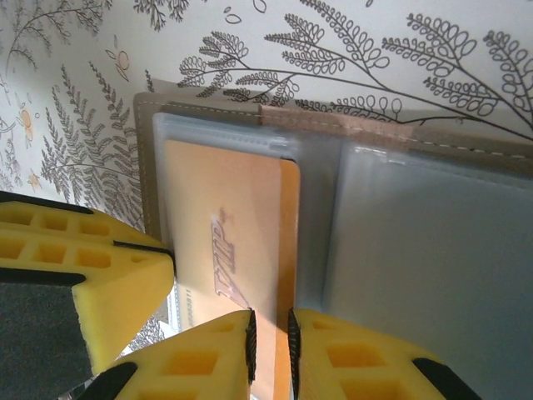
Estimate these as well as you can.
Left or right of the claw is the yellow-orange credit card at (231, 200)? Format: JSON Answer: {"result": "left"}
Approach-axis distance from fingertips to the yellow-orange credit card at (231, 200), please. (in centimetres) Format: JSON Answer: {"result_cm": 1.7}
